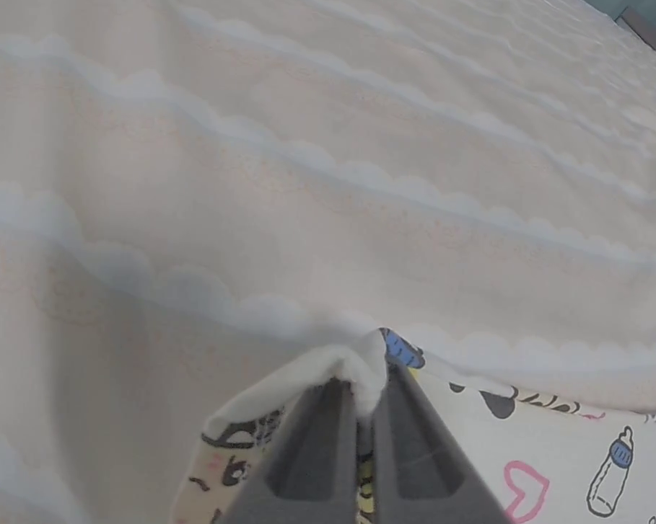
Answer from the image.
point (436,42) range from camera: 261 millimeters
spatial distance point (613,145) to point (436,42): 215 millimeters
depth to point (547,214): 211 millimeters
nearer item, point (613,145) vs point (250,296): Point (250,296)
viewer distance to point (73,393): 102 millimeters
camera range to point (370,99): 200 millimeters
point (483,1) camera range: 358 millimeters
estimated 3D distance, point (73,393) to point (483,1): 512 millimeters
